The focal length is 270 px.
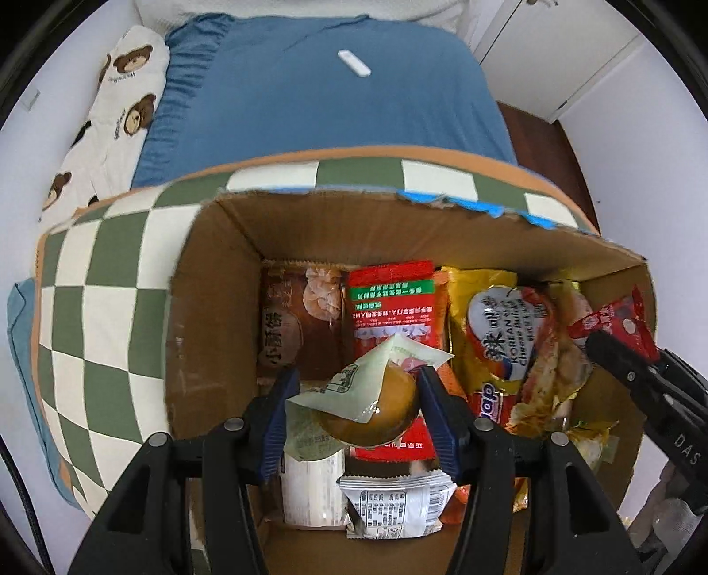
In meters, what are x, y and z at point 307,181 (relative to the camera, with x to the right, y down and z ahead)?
(-0.041, -0.100, 0.214)

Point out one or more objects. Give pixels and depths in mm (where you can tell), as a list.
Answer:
- checkered cushion [98,310]
- wrapped round pastry [376,412]: 98 mm
- blue bed [332,97]: 631 mm
- cardboard box [213,310]: 125 mm

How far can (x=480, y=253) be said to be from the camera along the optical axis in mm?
165

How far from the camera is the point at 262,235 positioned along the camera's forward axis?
0.476 ft

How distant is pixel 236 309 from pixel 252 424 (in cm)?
8.8

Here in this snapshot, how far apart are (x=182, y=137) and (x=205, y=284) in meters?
0.753

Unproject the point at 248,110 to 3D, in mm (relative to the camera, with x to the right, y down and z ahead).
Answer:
(-301, -534, 595)

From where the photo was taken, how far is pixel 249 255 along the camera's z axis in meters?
0.163

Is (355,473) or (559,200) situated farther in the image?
(559,200)

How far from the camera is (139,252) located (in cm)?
18.6

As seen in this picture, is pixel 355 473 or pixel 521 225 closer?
pixel 521 225

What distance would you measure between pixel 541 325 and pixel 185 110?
38.20 inches

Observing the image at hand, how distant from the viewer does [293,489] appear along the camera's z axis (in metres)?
0.154

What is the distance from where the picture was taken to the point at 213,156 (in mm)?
571

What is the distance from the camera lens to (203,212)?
0.334ft

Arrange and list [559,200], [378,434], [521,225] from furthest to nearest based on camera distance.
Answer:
[559,200], [521,225], [378,434]

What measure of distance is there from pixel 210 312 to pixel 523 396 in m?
0.219

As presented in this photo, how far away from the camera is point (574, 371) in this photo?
0.168 m
